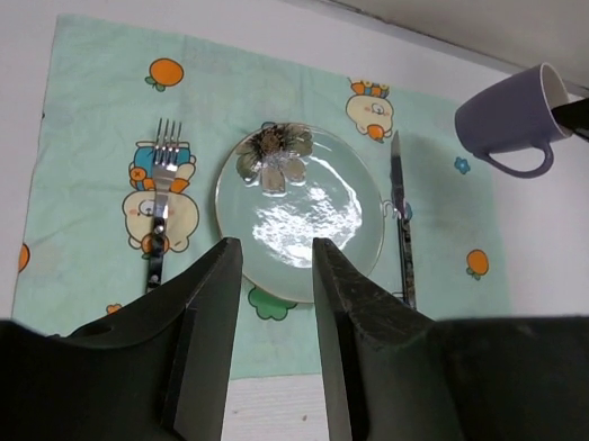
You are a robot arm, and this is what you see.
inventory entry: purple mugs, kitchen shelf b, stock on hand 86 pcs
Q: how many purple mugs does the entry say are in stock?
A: 86 pcs
Q: Quick check: fingertips to the plate located at (x=301, y=204), along the approach axis, how far (mm)?
A: 219
Q: Tell me the sideways offset of the plate located at (x=301, y=204) relative to the end effector. Give it in mm.
A: right by 17
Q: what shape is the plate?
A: it's round.
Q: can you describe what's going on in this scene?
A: a place setting is laid out on a pale green cloth with cartoon characters and oranges, with a flower-decorated plate between a fork and a knife. a purple mug is tipped on its side in the air at the upper right, with something dark at its rim. black gripper fingers show at the bottom of the view.
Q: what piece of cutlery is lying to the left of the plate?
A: a fork
Q: Relative to the hand, does the placemat located at (x=86, y=90) fall on the left or right?
A: left
